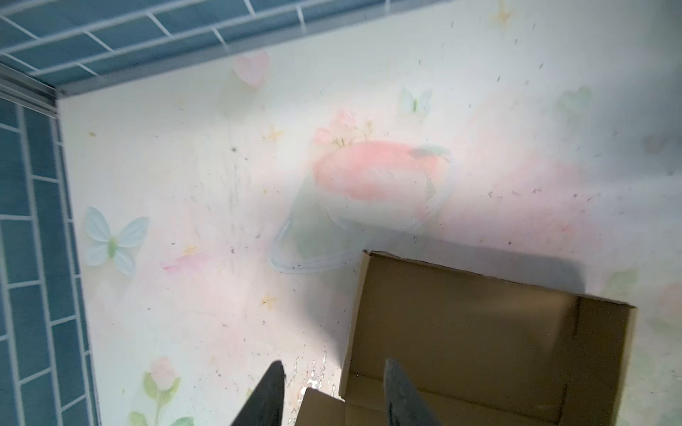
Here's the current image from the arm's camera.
**Question:** Which way must the camera pan, left or right, for the box at (508, 352) to arrive at the middle of the frame?
**Answer:** right

**Question:** After flipping this image so left swaps with right, is the box at (508, 352) on the right or left?
**Answer:** left

